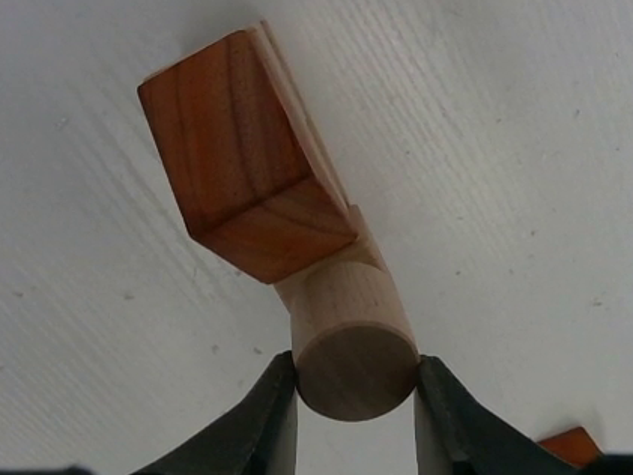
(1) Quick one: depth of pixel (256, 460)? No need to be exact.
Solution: About 3 in.
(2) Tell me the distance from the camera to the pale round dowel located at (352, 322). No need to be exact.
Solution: About 5 in.
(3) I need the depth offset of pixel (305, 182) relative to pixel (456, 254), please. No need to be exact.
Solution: About -3 in.
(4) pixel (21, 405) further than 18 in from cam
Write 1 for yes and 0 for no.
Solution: 0
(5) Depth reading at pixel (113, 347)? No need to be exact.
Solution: About 8 in.
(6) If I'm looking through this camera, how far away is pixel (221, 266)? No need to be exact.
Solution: About 8 in.
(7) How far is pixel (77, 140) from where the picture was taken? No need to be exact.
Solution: About 7 in.
